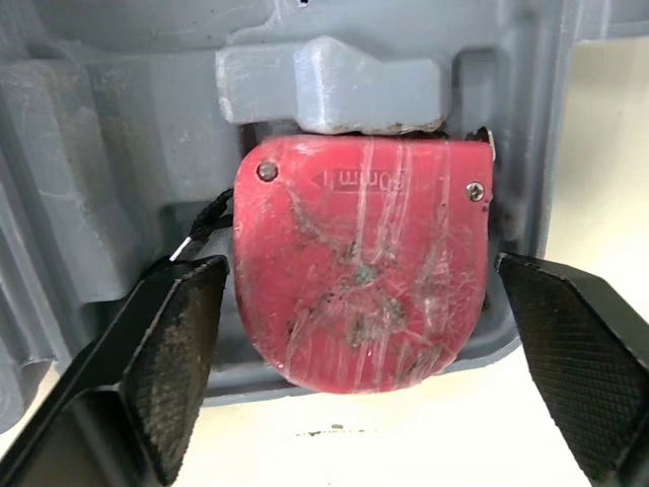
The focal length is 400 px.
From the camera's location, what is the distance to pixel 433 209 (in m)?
0.086

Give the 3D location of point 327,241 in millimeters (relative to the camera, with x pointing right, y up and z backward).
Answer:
(0, 0, -85)

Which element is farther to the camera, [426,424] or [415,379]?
[426,424]

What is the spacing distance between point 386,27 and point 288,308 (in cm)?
6.4

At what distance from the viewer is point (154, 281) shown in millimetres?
73

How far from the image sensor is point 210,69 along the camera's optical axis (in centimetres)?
8.5

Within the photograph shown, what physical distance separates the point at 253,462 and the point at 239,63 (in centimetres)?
12.7

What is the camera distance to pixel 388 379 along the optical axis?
8.8cm

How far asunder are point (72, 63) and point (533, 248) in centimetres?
11.4

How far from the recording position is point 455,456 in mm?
149

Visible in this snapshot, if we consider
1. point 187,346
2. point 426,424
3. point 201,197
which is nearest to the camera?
point 187,346

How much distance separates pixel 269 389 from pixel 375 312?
4.1 centimetres

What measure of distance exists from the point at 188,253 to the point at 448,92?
73 mm

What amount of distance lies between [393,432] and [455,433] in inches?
0.92

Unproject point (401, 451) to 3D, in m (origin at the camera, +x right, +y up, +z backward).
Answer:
(0.028, -0.077, -0.146)

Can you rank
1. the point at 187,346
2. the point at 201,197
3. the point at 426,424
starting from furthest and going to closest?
the point at 426,424
the point at 201,197
the point at 187,346

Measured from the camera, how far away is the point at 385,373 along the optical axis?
0.290 feet

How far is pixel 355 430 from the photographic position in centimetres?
14.0

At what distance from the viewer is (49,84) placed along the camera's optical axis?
75 mm

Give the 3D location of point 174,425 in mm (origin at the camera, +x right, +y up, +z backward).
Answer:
(-26, -31, -67)

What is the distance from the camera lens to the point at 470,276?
0.291 feet

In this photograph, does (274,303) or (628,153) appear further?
(628,153)

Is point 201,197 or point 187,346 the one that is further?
point 201,197
